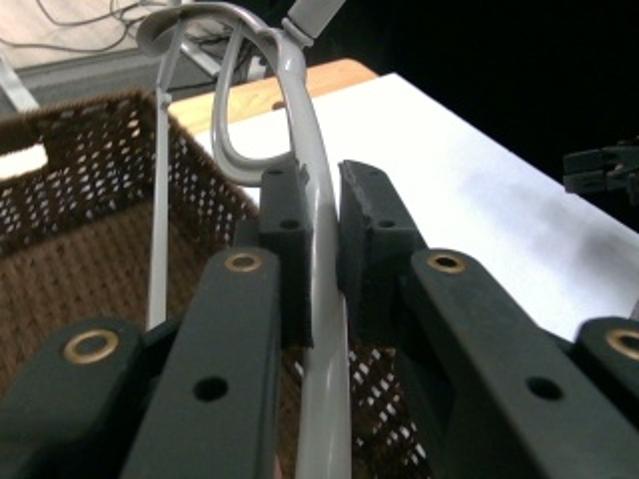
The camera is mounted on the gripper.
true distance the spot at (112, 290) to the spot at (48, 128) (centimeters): 14
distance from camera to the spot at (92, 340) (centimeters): 6
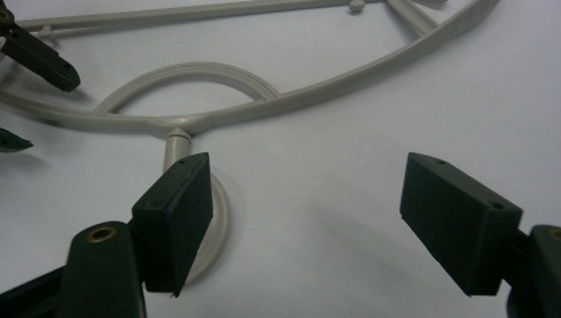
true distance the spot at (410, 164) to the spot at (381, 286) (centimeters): 7
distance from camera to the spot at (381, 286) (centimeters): 13
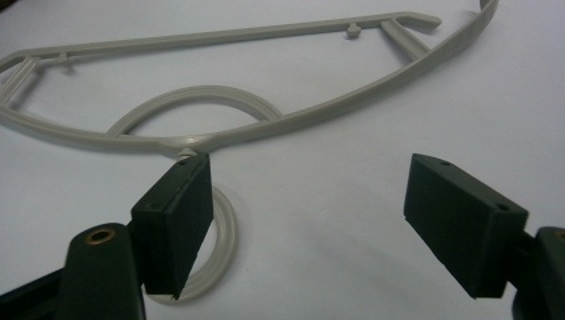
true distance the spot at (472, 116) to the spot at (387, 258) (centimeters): 11
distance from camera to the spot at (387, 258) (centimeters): 15
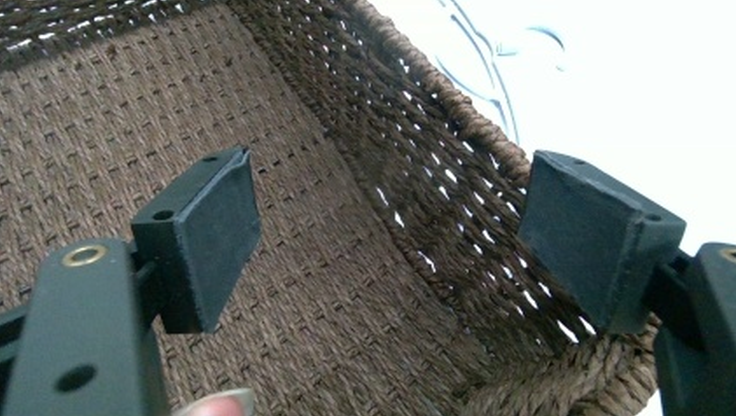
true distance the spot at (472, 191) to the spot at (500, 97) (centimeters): 19
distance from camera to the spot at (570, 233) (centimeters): 9
